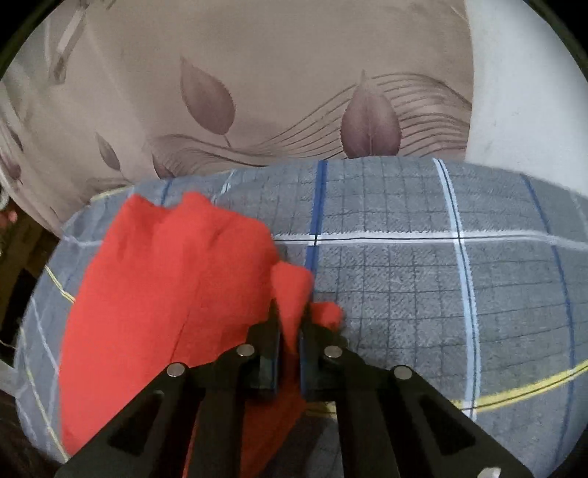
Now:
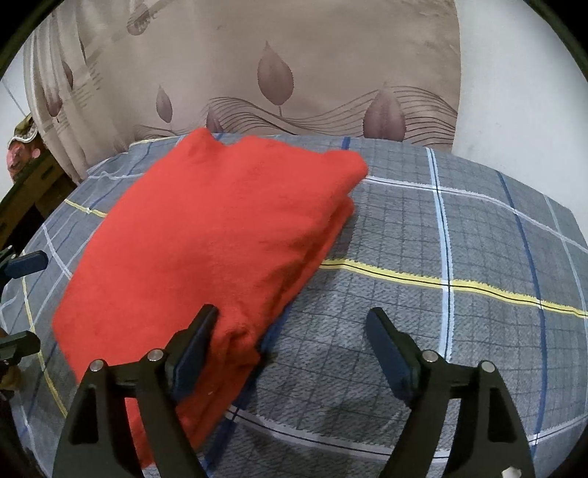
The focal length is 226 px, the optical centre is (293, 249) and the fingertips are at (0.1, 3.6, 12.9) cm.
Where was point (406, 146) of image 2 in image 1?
[406, 163]
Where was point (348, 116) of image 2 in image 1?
[319, 129]
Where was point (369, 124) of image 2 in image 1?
[349, 135]
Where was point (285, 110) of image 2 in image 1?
[232, 138]
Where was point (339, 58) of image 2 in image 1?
[282, 53]
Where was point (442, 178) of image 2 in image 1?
[463, 214]
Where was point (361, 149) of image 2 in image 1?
[343, 180]
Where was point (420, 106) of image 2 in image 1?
[418, 99]
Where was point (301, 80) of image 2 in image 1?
[240, 95]
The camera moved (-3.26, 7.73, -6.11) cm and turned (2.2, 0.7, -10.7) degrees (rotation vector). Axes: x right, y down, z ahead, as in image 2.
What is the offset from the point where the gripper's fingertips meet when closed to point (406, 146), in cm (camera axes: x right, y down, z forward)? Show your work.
In image 1: (406, 163)
Lens distortion: too large to triangulate
Depth by eye: about 22.9 cm
Right of the camera: about 13.8 cm
Down from the camera: about -12.6 cm
From the fingertips = (right, down, depth) - fingertips = (13.8, -12.6, 22.9) - (0.1, 3.6, 12.9) = (13.7, -16.2, 10.0) cm
Between the fingers? no
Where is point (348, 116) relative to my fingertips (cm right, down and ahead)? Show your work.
In image 1: (319, 129)
Lens distortion: too large to triangulate
Depth by eye: about 25.2 cm
Right of the camera: about 7.2 cm
Down from the camera: about -17.3 cm
From the fingertips = (right, down, depth) - fingertips = (7.2, -17.3, 25.2) - (0.1, 3.6, 12.9) = (7.1, -20.9, 12.3) cm
Between the fingers? no
